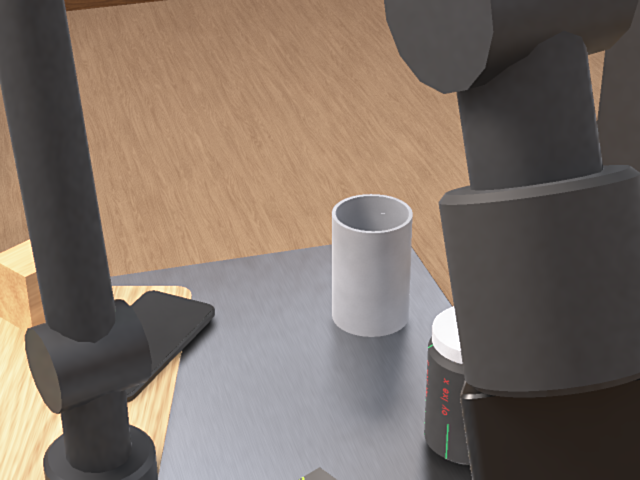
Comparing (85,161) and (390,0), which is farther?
(85,161)

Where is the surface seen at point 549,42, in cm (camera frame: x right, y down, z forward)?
(7.9, -6.8, 44.4)

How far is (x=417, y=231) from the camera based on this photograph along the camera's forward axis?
2914 mm

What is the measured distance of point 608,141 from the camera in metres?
2.649

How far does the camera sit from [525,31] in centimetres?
43.5

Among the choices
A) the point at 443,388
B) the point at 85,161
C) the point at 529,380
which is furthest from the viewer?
the point at 443,388

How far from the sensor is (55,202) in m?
0.835

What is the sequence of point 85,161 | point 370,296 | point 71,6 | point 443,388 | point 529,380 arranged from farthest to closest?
point 71,6 → point 370,296 → point 443,388 → point 85,161 → point 529,380

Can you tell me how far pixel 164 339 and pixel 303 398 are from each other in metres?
0.141

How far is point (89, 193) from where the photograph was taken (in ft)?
2.785

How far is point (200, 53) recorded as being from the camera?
3852mm

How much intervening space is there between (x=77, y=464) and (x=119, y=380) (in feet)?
0.270

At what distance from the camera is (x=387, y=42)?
3.922m

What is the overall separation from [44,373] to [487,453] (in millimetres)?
487

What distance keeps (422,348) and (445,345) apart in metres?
0.182

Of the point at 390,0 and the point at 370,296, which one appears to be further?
the point at 370,296

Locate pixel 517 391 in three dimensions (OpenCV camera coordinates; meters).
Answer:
(0.069, 0.053, 0.449)

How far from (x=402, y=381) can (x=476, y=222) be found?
2.127ft

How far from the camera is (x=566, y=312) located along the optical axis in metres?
0.439

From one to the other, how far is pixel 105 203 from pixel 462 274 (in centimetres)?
263.9

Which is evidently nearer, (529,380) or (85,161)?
(529,380)

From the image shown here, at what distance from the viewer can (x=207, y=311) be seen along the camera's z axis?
1159 mm

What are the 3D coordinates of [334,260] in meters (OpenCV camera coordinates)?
(0.013, 0.018, 1.129)
